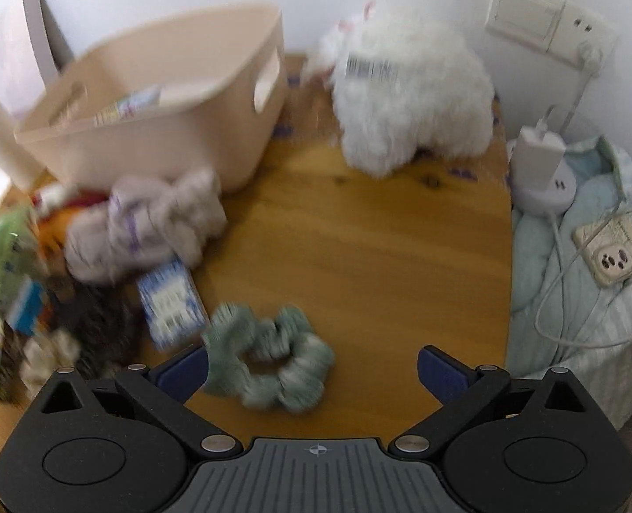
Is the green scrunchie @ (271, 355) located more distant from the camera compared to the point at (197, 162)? No.
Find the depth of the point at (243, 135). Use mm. The point at (243, 135) appears at a camera distance of 259 mm.
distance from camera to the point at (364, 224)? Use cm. The range from the camera to the point at (364, 224) is 26 cm.
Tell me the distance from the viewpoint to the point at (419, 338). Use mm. The point at (419, 338) appears at a camera distance of 216 mm.
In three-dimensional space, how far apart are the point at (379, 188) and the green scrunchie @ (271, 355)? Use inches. The distance separating the point at (379, 188) and the green scrunchie @ (271, 355) is roughly 7 in.
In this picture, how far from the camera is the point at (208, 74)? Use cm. The point at (208, 74) is at a depth of 38 cm.
